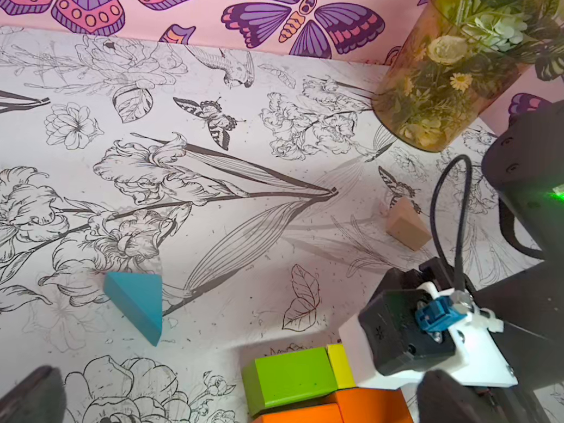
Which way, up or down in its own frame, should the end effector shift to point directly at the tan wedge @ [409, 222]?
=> down
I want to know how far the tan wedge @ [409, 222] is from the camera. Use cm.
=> 41.8 centimetres
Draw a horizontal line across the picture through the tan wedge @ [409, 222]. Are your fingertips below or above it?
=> below
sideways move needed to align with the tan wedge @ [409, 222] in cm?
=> 18.9 centimetres to the right
